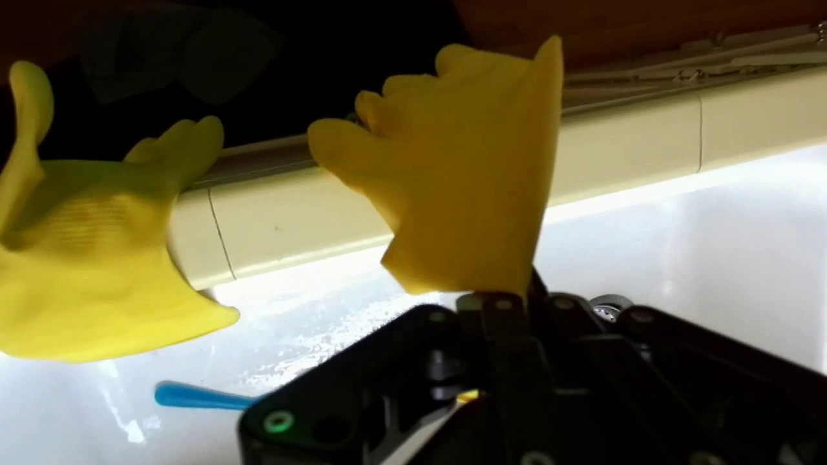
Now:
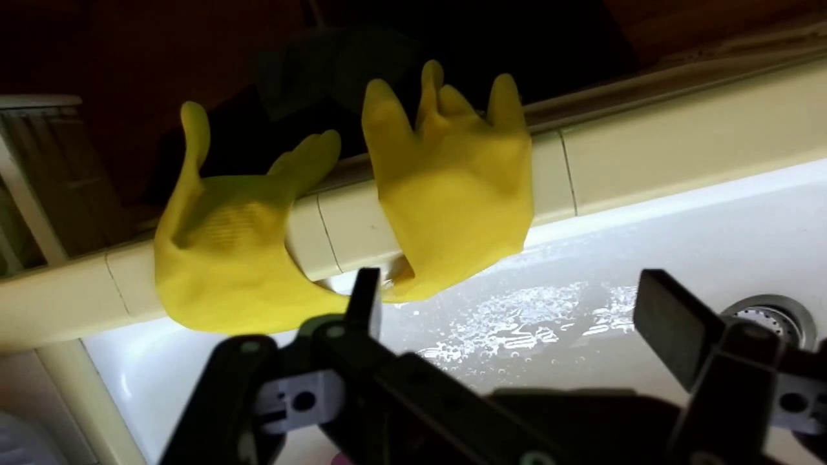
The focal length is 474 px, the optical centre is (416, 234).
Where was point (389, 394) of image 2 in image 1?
on the gripper
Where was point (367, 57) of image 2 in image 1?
[226, 44]
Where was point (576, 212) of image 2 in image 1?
hidden
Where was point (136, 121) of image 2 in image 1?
out of view
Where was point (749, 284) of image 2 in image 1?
[595, 286]
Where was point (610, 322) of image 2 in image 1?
hidden
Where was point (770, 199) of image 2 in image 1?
[613, 213]
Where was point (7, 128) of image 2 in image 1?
out of view
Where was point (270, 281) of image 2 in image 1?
[141, 292]
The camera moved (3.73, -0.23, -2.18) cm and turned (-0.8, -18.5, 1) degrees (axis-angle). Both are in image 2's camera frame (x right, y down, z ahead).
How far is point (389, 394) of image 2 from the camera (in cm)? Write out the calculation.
In image 1: it moves with the camera, so can't triangulate
Estimated depth ≈ 8.7 cm
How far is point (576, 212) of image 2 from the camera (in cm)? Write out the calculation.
In image 1: hidden, so can't triangulate
Estimated depth ≈ 28.8 cm
